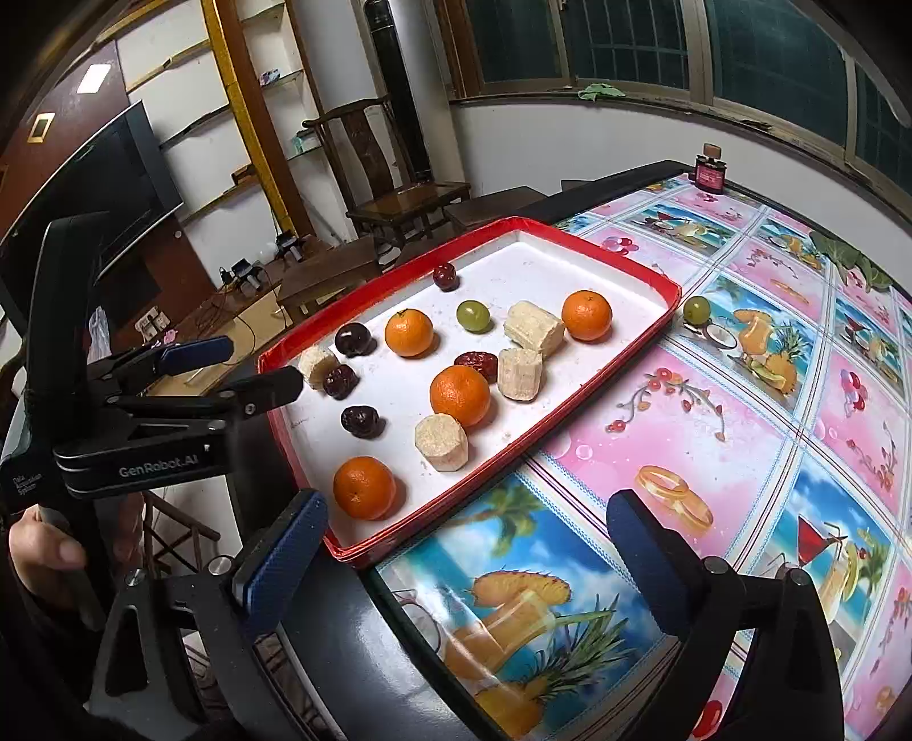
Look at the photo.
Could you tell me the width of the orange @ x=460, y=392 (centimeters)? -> Somewhere near 3.6 cm.
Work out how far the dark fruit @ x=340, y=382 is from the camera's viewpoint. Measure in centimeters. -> The depth is 24.5 cm.
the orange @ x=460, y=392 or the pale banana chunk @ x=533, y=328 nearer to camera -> The orange is the nearer one.
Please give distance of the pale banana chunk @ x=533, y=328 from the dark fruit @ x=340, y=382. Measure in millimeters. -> Estimated: 142 mm.
